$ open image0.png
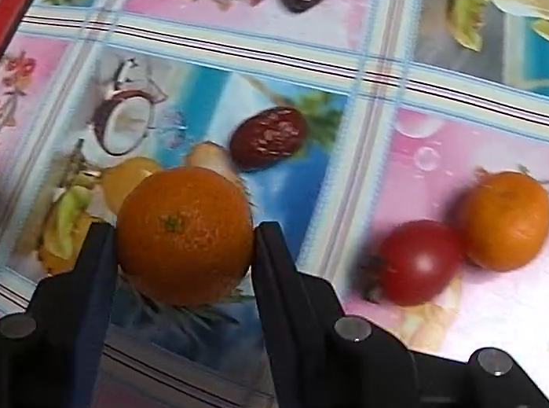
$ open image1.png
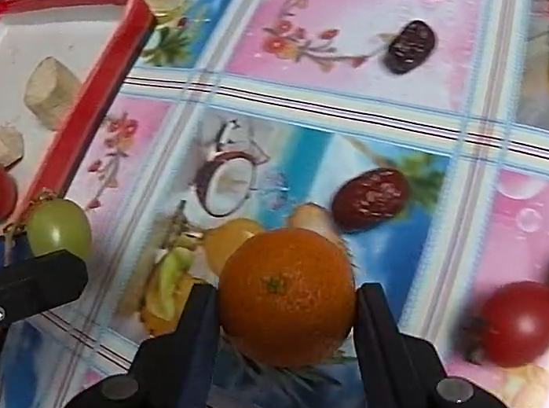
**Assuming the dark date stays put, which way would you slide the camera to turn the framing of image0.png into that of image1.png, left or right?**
left

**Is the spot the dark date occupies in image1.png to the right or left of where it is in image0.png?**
right

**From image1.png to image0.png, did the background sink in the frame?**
no

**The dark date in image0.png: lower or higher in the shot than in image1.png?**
higher

